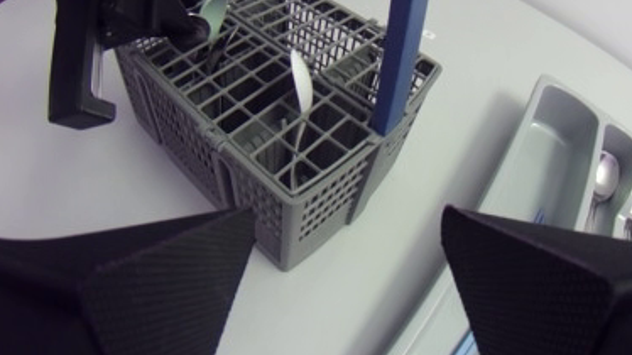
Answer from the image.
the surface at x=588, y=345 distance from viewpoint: 4.5 cm
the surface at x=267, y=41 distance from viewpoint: 23.5 cm
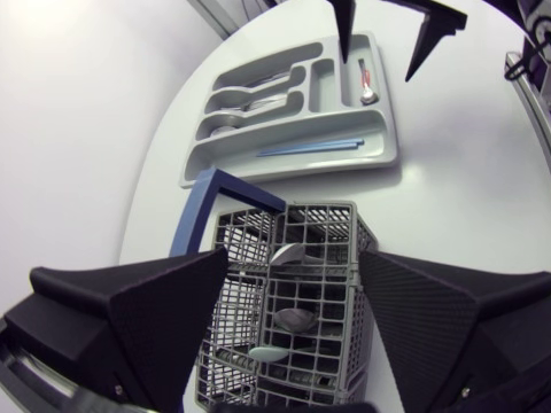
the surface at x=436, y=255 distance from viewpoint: 24.8 cm
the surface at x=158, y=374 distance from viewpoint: 5.3 cm
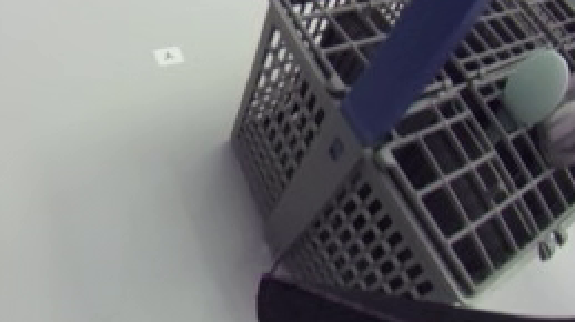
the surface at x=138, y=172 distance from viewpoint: 27.5 cm
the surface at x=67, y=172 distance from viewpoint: 26.2 cm
